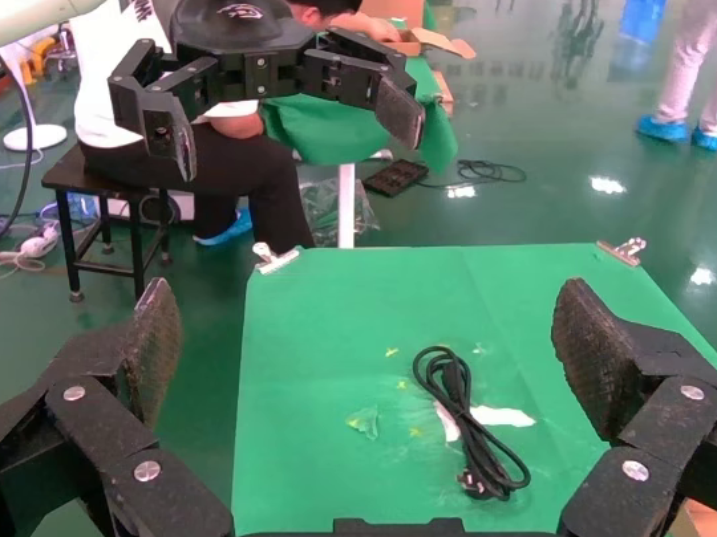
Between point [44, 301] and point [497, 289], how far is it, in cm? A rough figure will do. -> Straight line: 172 centimeters.
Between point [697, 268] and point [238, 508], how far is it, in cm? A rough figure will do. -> Straight line: 223 centimeters.
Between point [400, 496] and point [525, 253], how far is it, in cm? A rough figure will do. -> Straight line: 50 centimeters.
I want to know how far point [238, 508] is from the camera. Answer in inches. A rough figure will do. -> I'd say 22 inches.
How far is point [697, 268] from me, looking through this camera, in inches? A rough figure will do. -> 90 inches.
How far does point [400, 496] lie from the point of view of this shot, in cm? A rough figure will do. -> Around 59 centimeters.
